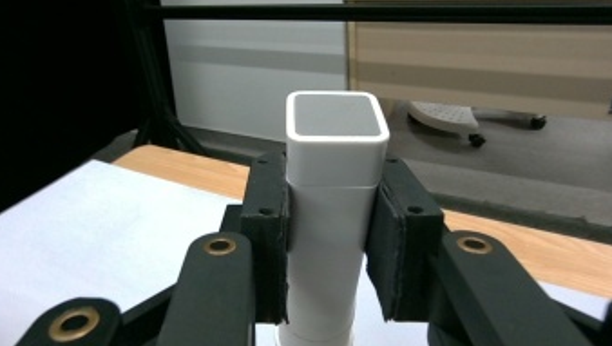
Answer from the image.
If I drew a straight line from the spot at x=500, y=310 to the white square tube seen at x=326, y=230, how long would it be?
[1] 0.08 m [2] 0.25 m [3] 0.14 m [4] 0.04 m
[4]
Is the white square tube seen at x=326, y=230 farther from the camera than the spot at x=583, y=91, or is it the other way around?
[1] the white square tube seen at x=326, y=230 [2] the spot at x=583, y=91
[2]
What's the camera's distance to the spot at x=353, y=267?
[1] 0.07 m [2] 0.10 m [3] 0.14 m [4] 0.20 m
[2]
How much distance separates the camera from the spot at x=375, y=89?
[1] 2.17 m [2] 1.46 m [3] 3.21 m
[2]
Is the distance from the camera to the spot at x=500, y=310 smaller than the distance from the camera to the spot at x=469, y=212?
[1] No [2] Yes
[2]
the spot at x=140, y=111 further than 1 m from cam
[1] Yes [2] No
[1]
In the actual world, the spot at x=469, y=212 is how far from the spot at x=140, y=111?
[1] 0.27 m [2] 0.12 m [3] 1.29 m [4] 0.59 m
[3]
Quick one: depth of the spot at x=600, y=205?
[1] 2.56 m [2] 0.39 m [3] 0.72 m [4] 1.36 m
[4]
